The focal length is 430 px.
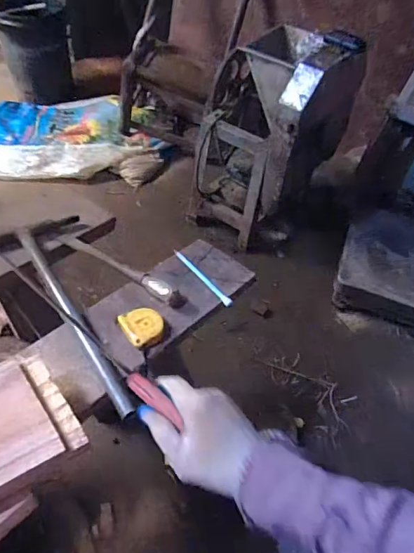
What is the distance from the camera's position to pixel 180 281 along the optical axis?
698 millimetres

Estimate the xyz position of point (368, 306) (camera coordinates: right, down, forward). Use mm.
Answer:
(472, 87, 1272)

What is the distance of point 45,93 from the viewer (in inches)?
79.94

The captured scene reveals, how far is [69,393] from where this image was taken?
1.819 ft

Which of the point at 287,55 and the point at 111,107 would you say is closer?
the point at 287,55

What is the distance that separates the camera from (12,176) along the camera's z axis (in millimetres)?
1631

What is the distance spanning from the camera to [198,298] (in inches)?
26.95

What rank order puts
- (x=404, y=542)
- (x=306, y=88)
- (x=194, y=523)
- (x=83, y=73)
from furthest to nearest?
(x=83, y=73)
(x=306, y=88)
(x=194, y=523)
(x=404, y=542)

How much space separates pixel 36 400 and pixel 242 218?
1.02m

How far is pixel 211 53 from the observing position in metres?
1.75

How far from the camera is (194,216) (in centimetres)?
152.8

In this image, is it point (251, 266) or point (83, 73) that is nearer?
point (251, 266)

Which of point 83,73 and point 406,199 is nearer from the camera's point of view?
point 406,199

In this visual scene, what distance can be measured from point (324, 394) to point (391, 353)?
0.39 metres

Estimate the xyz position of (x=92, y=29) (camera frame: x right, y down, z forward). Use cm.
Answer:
(-52.8, -113.6, 199.3)

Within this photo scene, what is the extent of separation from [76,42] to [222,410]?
209.1 centimetres

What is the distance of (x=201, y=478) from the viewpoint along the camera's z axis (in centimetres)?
40.2

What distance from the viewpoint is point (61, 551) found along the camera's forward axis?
814mm

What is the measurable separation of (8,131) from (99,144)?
1.405ft

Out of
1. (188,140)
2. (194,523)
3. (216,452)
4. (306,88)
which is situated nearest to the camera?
(216,452)

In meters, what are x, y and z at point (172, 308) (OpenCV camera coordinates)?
(-0.053, 0.050, 0.669)

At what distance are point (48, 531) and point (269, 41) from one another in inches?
54.04

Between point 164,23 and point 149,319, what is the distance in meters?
1.56
